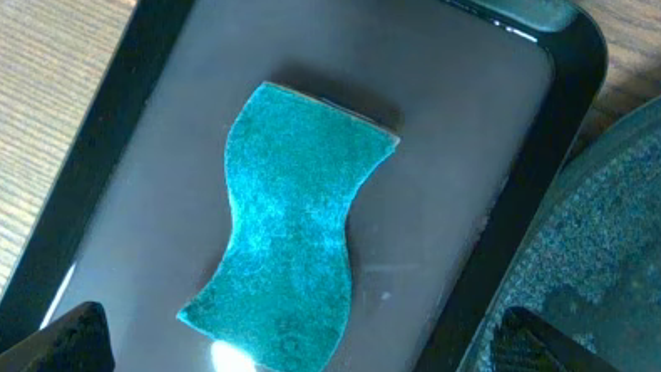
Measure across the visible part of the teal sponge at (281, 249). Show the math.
Real span ≈ 11.5 cm
Endpoints: (251, 357), (323, 101)
Span in pixels = √((323 − 251)² + (357 − 101)²) = 266 px
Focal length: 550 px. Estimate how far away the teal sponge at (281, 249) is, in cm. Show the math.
Distance = focal length × real span ÷ span in pixels = 550 × 11.5 ÷ 266 = 23.8 cm
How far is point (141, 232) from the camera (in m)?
0.27
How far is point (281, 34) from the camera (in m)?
0.27
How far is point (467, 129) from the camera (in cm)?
25.7
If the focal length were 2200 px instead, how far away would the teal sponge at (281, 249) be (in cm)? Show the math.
Distance = focal length × real span ÷ span in pixels = 2200 × 11.5 ÷ 266 = 95.1 cm
